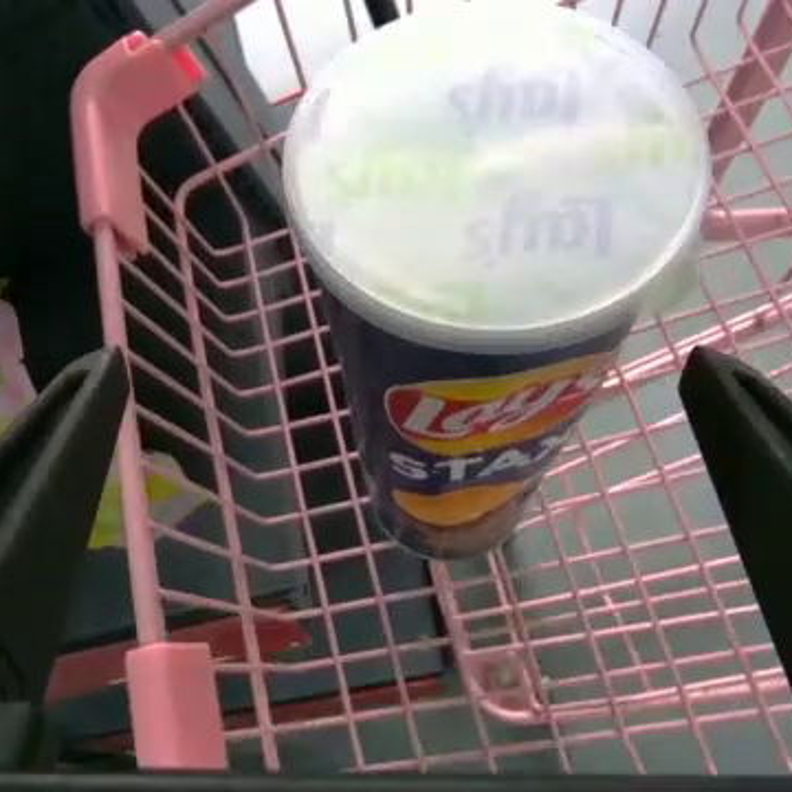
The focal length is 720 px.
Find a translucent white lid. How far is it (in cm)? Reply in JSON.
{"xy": [496, 152], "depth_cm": 11.6}
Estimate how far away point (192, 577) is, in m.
0.435
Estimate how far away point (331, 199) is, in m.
0.116
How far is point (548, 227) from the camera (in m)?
0.110
